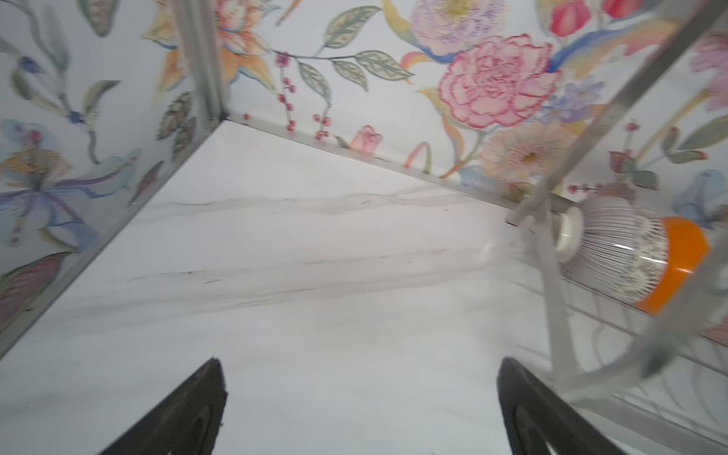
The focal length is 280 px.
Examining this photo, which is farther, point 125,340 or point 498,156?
point 498,156

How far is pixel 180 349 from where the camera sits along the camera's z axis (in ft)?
0.89

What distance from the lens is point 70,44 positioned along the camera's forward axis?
26.9 cm

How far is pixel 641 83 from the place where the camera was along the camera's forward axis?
29.0cm

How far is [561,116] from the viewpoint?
428 millimetres

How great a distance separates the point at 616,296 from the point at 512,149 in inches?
9.68

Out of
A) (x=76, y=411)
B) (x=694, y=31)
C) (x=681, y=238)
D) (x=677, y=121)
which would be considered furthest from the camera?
(x=677, y=121)

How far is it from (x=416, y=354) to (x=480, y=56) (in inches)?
14.89

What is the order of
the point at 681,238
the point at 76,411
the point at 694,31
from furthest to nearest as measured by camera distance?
the point at 681,238 > the point at 694,31 > the point at 76,411

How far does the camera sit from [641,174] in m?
0.47

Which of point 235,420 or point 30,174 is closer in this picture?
point 235,420

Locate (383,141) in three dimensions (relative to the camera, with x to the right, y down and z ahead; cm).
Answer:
(3.5, -14.8, 50.4)

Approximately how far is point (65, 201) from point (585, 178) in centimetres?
75.3

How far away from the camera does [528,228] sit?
0.47 m

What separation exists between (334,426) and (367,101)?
1.366ft

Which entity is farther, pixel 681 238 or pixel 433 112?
pixel 433 112

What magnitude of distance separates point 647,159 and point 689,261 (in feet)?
0.75

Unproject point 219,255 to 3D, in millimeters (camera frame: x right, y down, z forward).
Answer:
(-171, 30, 331)

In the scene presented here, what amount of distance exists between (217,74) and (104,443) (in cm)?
46.2

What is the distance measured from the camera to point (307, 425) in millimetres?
259

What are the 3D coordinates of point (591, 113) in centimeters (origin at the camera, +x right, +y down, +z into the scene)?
(34.4, -16.2, 41.9)

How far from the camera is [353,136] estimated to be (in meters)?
0.51

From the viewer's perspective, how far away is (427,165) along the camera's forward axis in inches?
20.58
